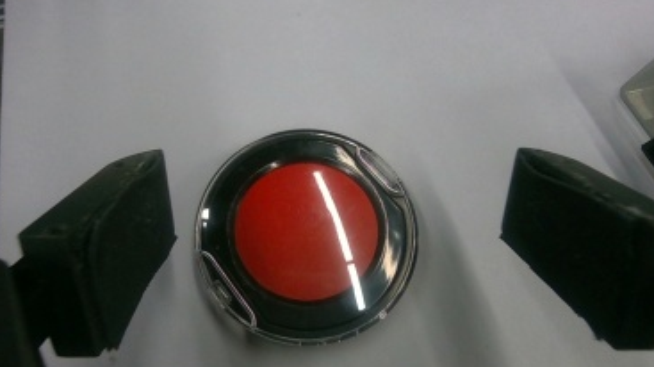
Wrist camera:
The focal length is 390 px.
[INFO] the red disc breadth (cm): 3.9
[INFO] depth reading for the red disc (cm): 10.7
